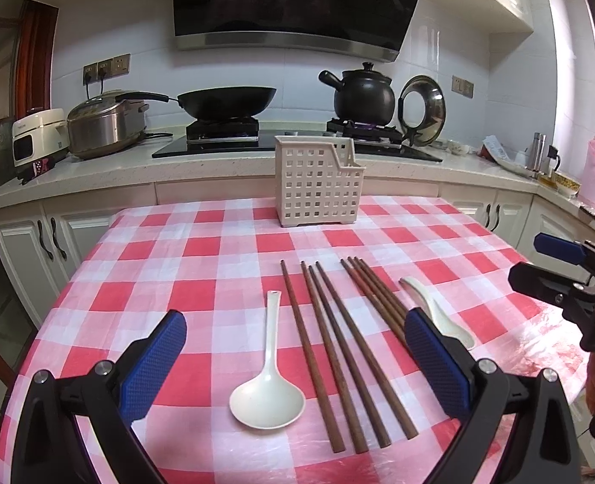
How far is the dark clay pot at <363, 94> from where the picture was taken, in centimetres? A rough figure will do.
roughly 70 cm
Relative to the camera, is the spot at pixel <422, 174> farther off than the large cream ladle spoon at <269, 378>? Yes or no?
yes
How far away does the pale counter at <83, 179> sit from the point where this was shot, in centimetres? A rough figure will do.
roughly 45 cm
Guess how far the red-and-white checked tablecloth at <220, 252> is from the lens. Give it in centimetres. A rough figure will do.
roughly 38 cm
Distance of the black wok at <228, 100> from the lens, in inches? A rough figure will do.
roughly 24 in
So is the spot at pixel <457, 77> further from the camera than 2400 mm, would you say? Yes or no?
no
